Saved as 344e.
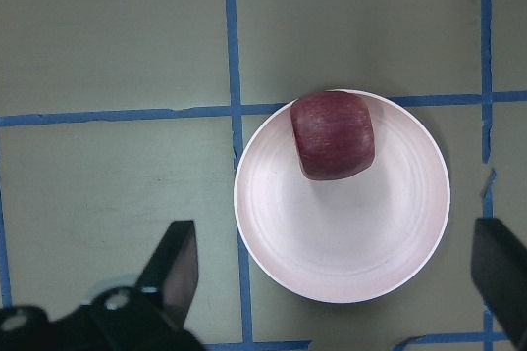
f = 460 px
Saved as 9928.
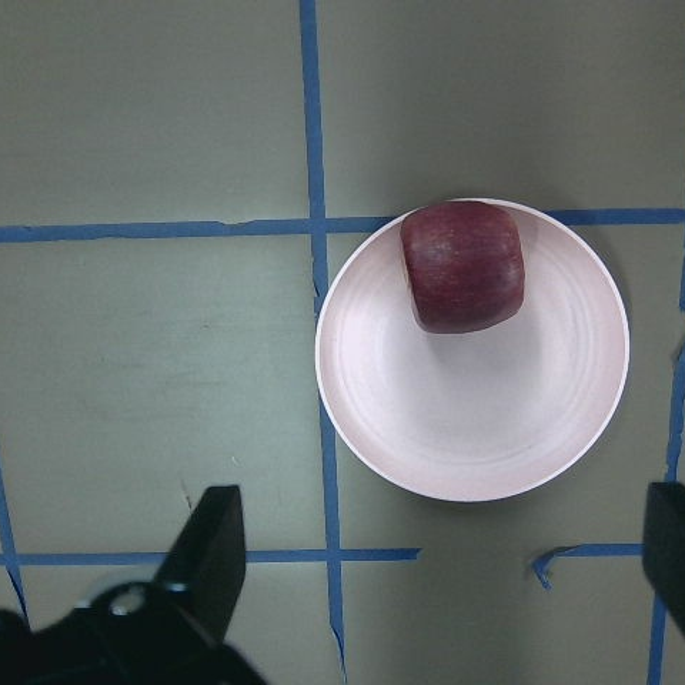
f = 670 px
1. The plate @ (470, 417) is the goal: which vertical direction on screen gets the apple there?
down
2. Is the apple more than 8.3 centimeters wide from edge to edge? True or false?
false
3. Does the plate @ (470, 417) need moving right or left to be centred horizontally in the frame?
left
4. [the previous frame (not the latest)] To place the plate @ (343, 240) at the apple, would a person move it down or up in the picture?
up
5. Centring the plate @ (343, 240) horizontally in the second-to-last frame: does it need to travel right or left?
left
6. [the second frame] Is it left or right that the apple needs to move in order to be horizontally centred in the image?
left
